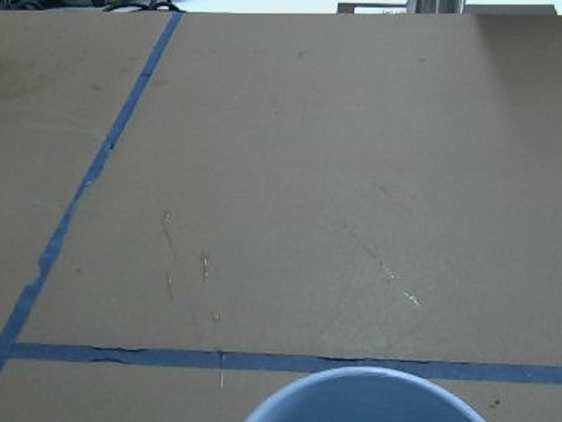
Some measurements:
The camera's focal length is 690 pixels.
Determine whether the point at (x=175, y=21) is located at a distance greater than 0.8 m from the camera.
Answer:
no
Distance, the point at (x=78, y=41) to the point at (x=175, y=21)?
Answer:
around 0.088 m
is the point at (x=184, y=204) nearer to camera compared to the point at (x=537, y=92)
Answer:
yes
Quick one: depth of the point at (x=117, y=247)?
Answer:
around 0.404 m
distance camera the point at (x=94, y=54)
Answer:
around 0.594 m
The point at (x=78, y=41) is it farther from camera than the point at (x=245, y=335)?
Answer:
yes
